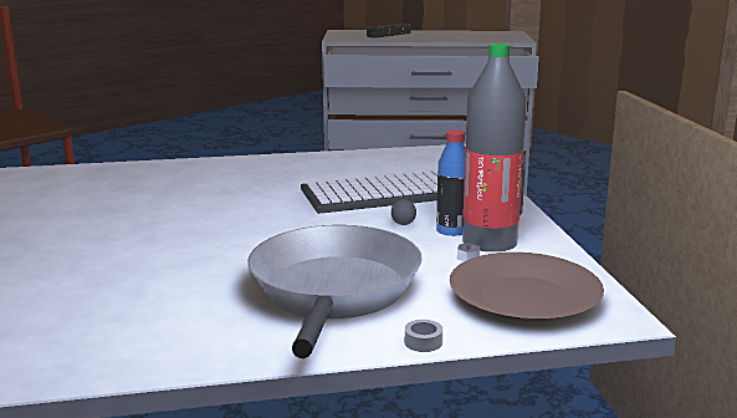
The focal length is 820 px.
Judging by eye, the point at column 380, row 220 is 5 feet from the camera.
The plate located at column 526, row 285 and the ball located at column 403, row 212 are 1 foot apart.
The Euclidean distance from the point at column 286, row 294 to the point at column 664, row 148 measures 3 feet.
Out of the point at column 680, row 144 and the bottle located at column 494, row 156, the one further from the camera is the point at column 680, row 144.
The distance of the point at column 367, row 312 from the bottle located at column 494, row 156 is about 1 foot.
Comparing the ball located at column 403, row 212 and the plate located at column 526, row 285, the smaller distance from the camera belongs to the plate.
